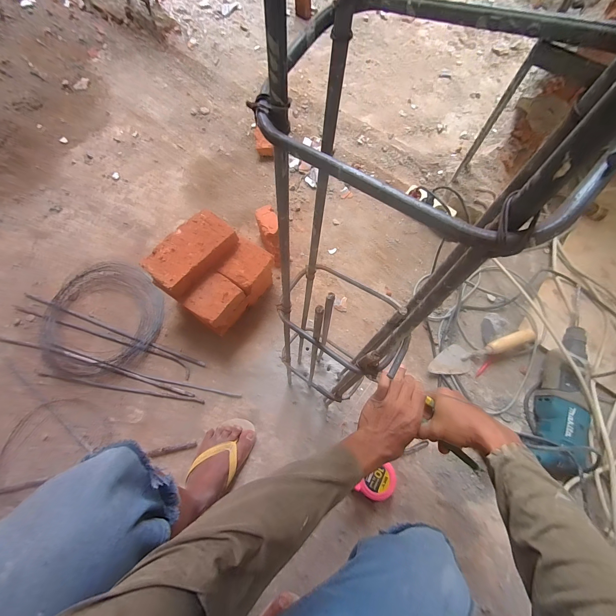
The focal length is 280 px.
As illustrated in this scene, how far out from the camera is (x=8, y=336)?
0.735m

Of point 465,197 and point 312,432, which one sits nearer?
point 312,432

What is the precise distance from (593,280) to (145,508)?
1077mm

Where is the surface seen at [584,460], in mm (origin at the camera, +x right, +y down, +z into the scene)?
(595, 326, 608)

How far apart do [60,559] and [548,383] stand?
2.904ft

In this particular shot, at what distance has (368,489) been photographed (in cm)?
60.1

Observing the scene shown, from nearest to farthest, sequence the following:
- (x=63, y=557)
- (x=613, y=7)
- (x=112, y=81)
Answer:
(x=63, y=557)
(x=613, y=7)
(x=112, y=81)

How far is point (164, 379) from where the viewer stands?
0.710m

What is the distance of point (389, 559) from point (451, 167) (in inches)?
37.44

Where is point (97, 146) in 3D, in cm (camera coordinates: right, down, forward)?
(-71.8, -55.2, 96.4)

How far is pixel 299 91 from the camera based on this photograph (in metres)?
1.006

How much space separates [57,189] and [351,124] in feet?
3.207

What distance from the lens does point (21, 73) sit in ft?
3.613

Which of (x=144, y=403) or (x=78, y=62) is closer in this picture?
(x=144, y=403)

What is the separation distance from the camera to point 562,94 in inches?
26.07

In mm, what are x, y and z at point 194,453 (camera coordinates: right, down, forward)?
(-265, 340, 660)

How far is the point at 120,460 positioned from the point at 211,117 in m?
1.114

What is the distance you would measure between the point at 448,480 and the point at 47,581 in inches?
27.49

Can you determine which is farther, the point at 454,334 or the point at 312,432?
the point at 454,334

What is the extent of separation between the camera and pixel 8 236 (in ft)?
2.766

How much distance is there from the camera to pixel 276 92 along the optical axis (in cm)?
13.1

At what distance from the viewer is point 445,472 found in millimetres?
650

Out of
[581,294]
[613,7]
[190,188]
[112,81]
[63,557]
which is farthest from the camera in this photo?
[112,81]
